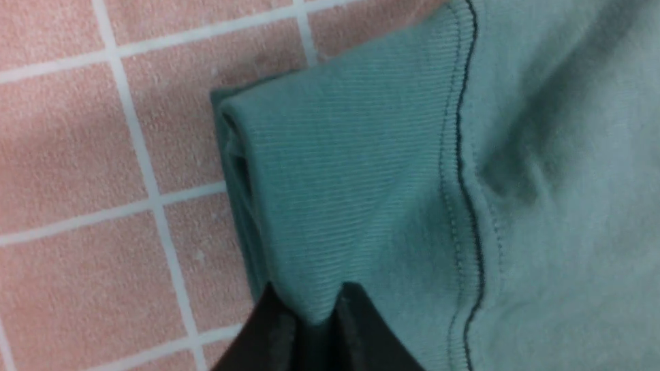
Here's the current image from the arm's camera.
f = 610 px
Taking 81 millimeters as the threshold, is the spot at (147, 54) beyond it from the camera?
Yes
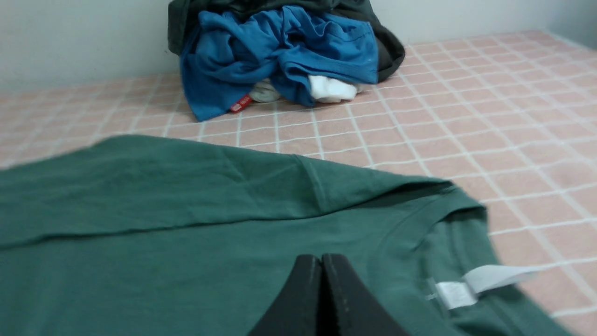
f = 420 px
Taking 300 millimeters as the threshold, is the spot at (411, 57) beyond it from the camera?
Yes
